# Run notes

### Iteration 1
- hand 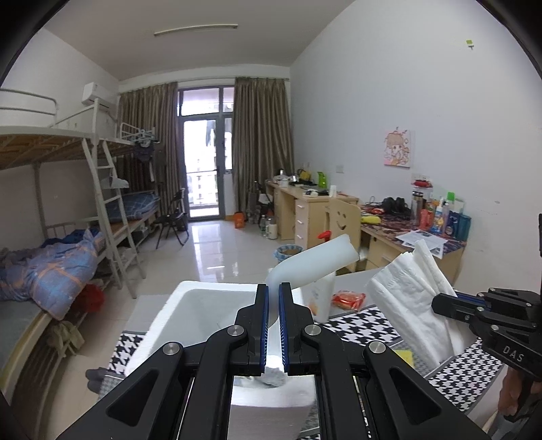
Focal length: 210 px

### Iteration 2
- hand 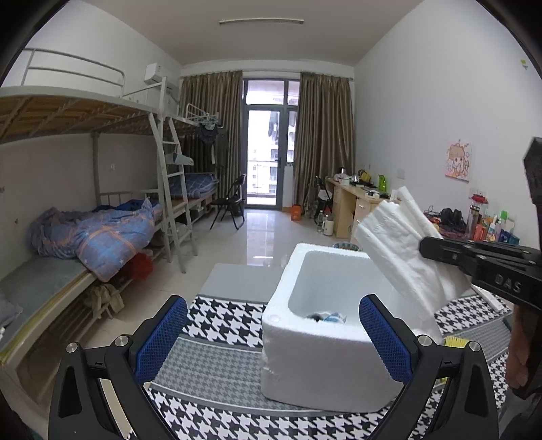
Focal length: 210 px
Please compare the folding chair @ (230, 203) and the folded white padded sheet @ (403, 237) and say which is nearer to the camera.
the folded white padded sheet
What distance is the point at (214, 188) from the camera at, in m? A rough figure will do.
3.5 m
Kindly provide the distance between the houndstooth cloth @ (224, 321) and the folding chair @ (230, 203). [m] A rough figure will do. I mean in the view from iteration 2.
2.7 m
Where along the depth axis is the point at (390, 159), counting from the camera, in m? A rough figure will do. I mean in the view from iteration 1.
1.4 m
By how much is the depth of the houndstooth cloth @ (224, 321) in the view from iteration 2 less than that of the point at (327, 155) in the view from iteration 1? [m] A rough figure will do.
2.1 m
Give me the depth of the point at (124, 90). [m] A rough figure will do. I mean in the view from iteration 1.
2.5 m
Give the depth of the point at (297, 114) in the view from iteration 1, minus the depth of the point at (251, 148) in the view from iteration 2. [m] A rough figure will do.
-0.5 m
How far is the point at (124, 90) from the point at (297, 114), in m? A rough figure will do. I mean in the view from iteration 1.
3.4 m
